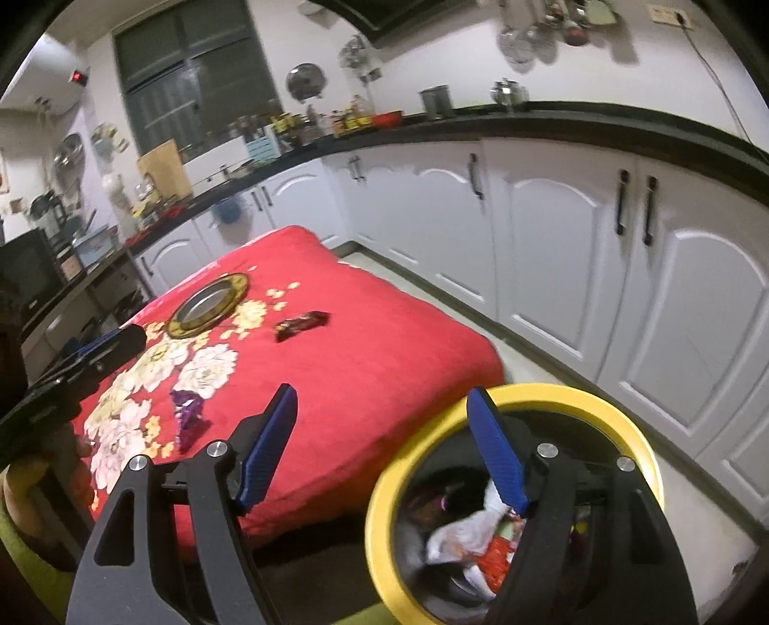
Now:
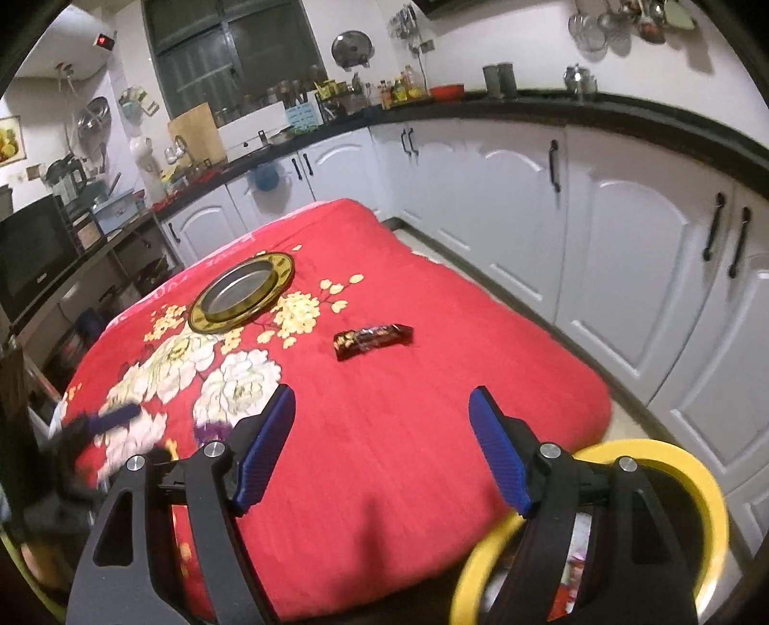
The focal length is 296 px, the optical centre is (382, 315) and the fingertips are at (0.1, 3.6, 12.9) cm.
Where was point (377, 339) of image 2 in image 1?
[304, 323]
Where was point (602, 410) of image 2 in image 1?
[482, 357]
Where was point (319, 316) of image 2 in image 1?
[266, 314]
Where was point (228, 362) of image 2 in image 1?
[198, 355]
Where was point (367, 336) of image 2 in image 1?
[296, 321]
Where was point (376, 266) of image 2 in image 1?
[310, 274]
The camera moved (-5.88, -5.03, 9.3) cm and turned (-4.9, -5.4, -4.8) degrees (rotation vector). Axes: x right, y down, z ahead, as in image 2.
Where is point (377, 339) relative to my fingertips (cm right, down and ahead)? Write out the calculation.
In image 1: (304, 323)
Lens distortion: small
With the camera's turn undone = (304, 323) rotated by (4.9, 5.4, 4.8) degrees = (334, 292)
Disparity in y = 292 - 339 = -47 px
Pixels from centre = 292 - 315 = -23 px
Depth = (focal length * move down - pixels from centre * move ahead) / disparity = (296 * (-5.03) - (-23) * 9.3) / (-47) = (-1488.88 - (-213.9)) / (-47) = -1274.98 / (-47) = 27.1 cm
Right of the camera = (x - centre x) * depth / focal length = (377 - 382) * 27.1 / 296 = -0.5 cm
Down from the camera = (y - centre y) * depth / focal length = (339 - 315) * 27.1 / 296 = 2.2 cm
From the fingertips = (right, down, depth) - fingertips = (-0.5, 2.2, 27.1) - (0.1, 3.6, 12.9) = (-0.6, -1.4, 14.2) cm
If I closed now, would that point be between the fingertips? no
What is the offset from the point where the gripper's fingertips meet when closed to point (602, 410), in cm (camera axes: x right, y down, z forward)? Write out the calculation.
In image 1: (482, 357)
Lens distortion: too large to triangulate
Depth by eye: about 19.1 cm
Right of the camera: about 18.9 cm
Down from the camera: about 8.1 cm
From the fingertips = (right, down, depth) - fingertips = (18.9, 8.1, 19.1) - (0.1, 3.6, 12.9) = (18.8, 4.5, 6.2) cm
If I closed now, would that point be between the fingertips? no
